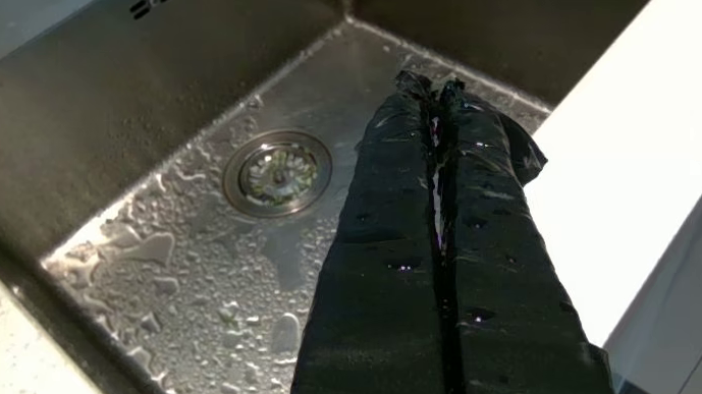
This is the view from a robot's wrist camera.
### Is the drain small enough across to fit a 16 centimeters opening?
yes

